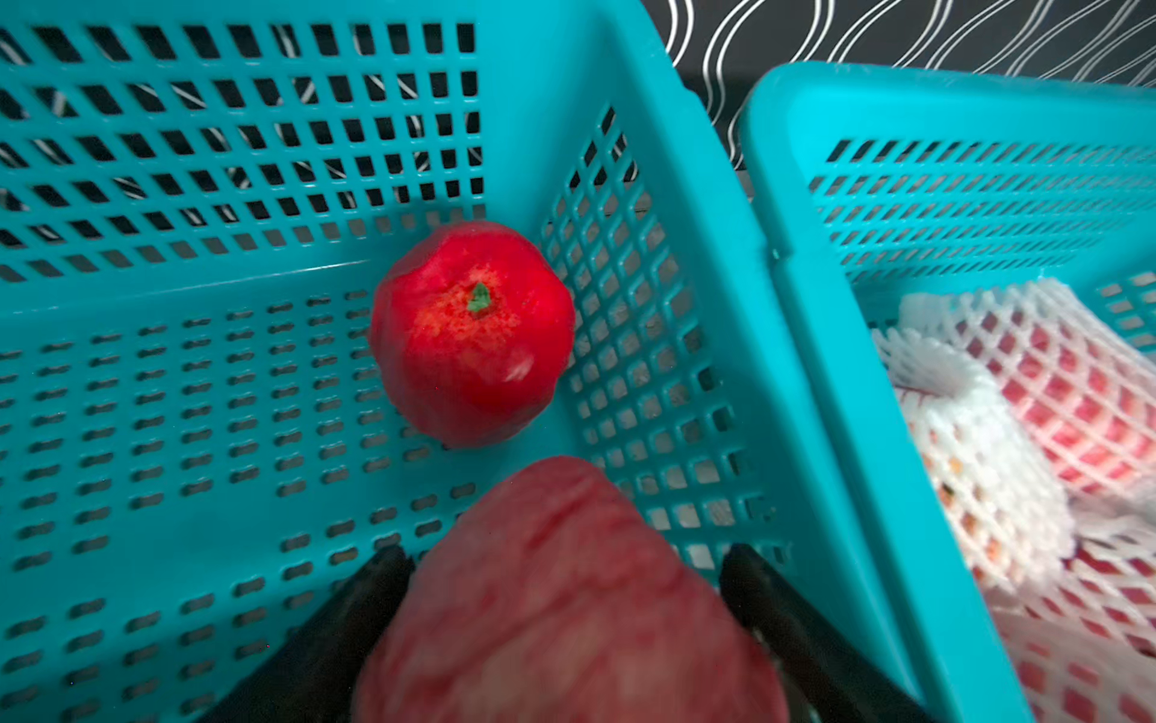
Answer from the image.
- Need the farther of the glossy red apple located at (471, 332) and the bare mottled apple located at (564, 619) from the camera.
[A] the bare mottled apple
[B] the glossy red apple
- [B]
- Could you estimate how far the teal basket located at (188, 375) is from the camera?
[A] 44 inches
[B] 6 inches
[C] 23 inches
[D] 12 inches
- [B]
